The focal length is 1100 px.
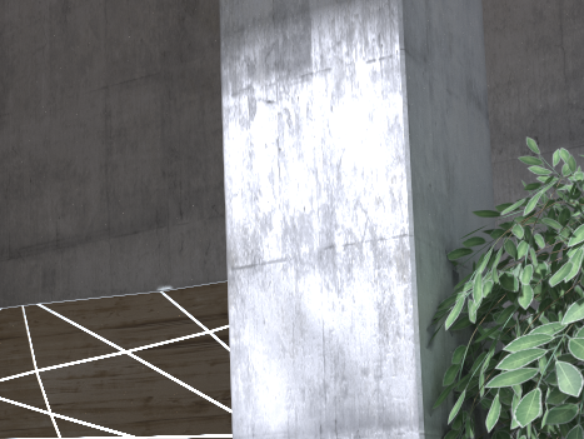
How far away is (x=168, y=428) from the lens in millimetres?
6179

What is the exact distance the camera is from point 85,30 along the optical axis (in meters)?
7.24

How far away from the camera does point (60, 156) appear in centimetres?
712

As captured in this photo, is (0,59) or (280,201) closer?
(280,201)

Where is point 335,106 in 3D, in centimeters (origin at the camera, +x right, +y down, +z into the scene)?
(8, -21, 218)

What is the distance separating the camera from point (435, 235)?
2150 mm

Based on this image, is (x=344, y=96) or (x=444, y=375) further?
(x=344, y=96)

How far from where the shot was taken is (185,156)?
6.64 metres

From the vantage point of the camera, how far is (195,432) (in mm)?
6102

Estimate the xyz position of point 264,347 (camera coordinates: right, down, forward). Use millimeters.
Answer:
(-54, 249, 2141)

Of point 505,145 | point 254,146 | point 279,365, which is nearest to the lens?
point 279,365

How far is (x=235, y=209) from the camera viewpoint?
2.25 meters

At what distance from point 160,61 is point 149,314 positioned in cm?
156

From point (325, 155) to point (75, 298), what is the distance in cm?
490

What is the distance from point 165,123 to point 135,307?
1133 mm

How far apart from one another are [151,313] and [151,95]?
1357mm

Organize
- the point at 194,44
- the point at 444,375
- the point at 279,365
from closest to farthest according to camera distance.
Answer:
the point at 444,375, the point at 279,365, the point at 194,44

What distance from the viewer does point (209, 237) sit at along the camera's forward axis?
21.1 ft

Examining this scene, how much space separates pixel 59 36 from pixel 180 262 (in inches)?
72.6

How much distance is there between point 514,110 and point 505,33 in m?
0.41

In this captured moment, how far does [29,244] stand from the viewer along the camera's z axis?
7102 mm

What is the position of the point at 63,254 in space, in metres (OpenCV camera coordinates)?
(-1.44, 0.22, 6.95)

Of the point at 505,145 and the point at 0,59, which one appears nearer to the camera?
the point at 505,145
